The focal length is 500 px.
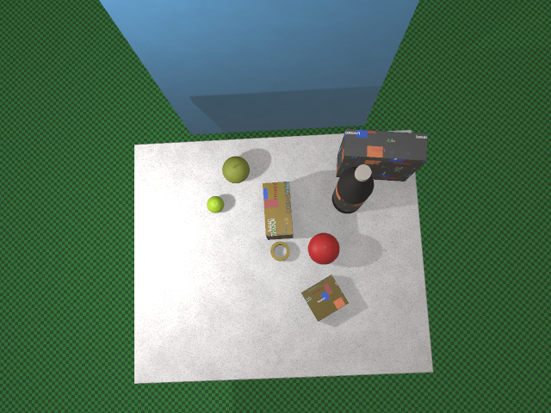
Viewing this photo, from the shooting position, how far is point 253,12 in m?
1.201

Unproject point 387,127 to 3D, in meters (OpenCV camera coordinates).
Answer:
(0.474, -0.333, 2.103)

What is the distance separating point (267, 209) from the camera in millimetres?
1159

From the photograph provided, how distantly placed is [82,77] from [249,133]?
2.572 feet

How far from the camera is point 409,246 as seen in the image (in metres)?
1.226

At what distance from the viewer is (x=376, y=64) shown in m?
1.523

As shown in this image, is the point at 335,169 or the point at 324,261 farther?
the point at 335,169

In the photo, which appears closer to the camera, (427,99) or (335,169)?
(335,169)

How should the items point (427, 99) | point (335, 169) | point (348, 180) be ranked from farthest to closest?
point (427, 99) → point (335, 169) → point (348, 180)

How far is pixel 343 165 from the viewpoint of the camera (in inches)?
44.72

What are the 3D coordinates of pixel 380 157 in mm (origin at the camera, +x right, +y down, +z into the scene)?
(221, -104, 1046)

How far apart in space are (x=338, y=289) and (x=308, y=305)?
8.6cm

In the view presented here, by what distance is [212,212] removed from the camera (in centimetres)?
123.2

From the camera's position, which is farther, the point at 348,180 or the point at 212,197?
the point at 212,197

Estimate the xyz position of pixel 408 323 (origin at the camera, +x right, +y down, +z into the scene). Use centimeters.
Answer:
(32.0, 28.3, 119.8)

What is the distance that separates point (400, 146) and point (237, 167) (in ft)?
1.289

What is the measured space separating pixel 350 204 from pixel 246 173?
0.278 meters

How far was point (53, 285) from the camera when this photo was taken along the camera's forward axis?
80.80 inches

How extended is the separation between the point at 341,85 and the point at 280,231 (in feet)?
2.387

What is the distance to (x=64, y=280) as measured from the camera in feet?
6.739

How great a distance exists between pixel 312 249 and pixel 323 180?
193 millimetres

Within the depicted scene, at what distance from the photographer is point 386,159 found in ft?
3.464

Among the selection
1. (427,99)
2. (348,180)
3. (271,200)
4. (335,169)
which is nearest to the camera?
(348,180)
